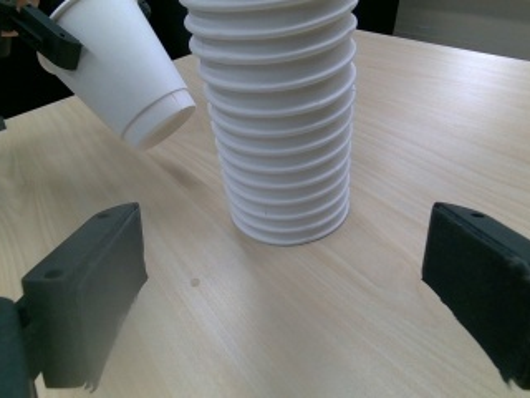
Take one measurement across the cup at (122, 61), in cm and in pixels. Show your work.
Real size: about 7.0 cm
Edge pixels: (85, 103), (152, 30)
Apparent size = sqrt((152 - 85)^2 + (103 - 30)^2) = 99 px
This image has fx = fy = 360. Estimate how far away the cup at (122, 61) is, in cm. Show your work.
Depth = focal length * real size / apparent size = 360 * 7.0 / 99 = 25.5 cm
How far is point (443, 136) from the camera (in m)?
0.313
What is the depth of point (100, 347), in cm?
7.3
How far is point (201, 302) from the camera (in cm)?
21.2
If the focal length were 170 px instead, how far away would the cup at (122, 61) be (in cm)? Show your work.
Depth = focal length * real size / apparent size = 170 * 7.0 / 99 = 12.0 cm
